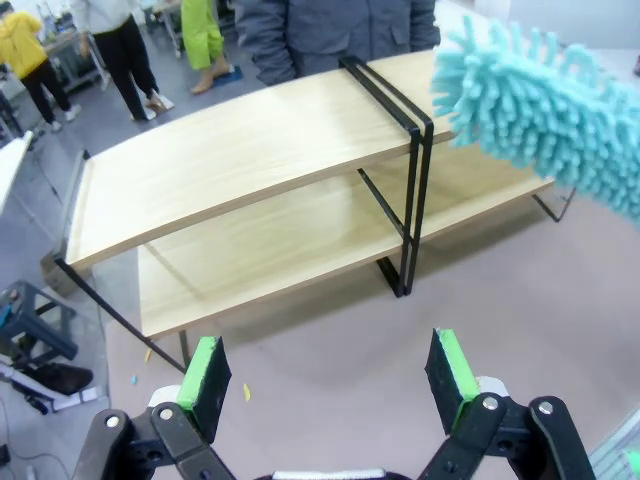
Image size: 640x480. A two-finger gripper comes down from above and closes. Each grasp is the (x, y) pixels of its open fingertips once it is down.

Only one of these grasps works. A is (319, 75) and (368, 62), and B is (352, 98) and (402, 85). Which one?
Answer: B

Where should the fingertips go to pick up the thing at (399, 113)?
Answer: [[359, 109], [412, 92]]

